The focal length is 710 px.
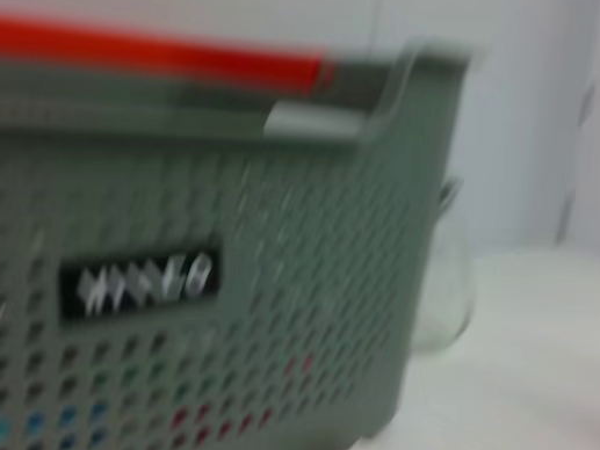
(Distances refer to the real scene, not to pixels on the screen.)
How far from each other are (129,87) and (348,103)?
0.157 m

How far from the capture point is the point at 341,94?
0.419 m

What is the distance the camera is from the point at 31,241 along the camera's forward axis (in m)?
0.201

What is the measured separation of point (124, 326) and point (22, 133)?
0.070m

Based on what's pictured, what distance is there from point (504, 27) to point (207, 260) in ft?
2.019

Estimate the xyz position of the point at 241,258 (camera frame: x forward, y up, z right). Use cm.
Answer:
(25.3, -1.2, -2.1)

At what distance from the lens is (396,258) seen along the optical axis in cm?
31.9

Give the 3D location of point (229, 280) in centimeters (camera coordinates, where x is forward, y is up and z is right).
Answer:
(25.1, -2.0, -2.5)

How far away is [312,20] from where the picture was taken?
1.944ft

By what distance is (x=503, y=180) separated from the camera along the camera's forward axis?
82.6 cm

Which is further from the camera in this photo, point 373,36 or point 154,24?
point 373,36

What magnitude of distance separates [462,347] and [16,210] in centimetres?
37.9

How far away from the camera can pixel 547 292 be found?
27.03 inches

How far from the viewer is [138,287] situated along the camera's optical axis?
0.226 meters

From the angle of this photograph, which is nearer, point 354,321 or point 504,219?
point 354,321

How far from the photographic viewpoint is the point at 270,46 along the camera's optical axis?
0.571 meters

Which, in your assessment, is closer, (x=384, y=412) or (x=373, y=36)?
(x=384, y=412)

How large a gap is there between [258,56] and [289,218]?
23.2 centimetres

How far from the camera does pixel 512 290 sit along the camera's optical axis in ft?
2.240

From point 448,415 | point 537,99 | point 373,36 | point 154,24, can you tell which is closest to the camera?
point 448,415

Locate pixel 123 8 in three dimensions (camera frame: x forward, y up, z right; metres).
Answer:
(0.484, 0.148, -0.120)

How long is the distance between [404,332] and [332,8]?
355 millimetres

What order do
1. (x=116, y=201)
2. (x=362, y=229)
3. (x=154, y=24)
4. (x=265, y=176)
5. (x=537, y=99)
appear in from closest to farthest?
(x=116, y=201) < (x=265, y=176) < (x=362, y=229) < (x=154, y=24) < (x=537, y=99)
